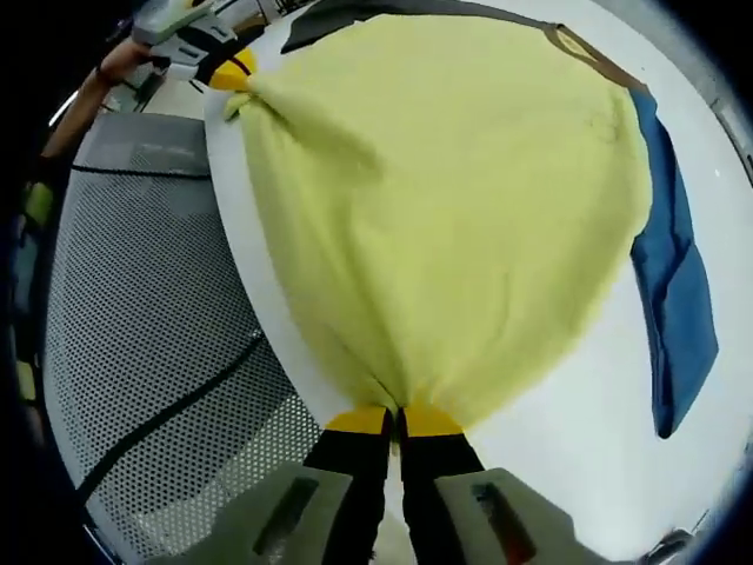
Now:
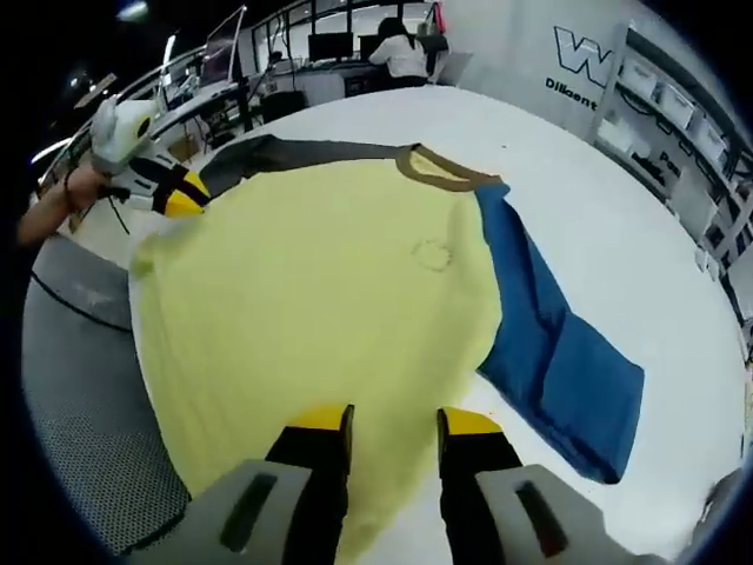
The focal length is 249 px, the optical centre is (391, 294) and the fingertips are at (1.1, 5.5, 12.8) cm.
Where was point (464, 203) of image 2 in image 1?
[622, 94]
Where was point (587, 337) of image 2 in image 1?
[699, 279]
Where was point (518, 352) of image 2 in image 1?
[655, 246]
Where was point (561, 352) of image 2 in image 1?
[682, 275]
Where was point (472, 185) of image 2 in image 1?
[626, 82]
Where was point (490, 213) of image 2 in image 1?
[644, 116]
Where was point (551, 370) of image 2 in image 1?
[672, 283]
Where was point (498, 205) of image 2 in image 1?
[651, 112]
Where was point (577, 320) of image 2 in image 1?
[696, 256]
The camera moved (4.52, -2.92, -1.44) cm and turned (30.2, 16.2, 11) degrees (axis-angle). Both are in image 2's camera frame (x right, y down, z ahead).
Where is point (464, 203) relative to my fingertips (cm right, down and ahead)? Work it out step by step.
Same point in image 1: (622, 94)
Lens distortion: too large to triangulate
Depth: about 23.4 cm
Right of the camera: about 7.4 cm
Down from the camera: about -9.3 cm
Offset = (right, down, depth) - fingertips = (7.4, -9.3, 23.4) - (1.1, 5.5, 12.8) = (6.3, -14.8, 10.6) cm
Would closing now pinch that exact spot? no
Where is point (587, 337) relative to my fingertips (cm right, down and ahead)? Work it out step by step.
Same point in image 1: (699, 279)
Lens distortion: too large to triangulate
Depth: about 15.2 cm
Right of the camera: about 15.8 cm
Down from the camera: about 3.5 cm
Offset = (right, down, depth) - fingertips = (15.8, 3.5, 15.2) - (1.1, 5.5, 12.8) = (14.7, -2.0, 2.4) cm
Would closing now pinch that exact spot? no
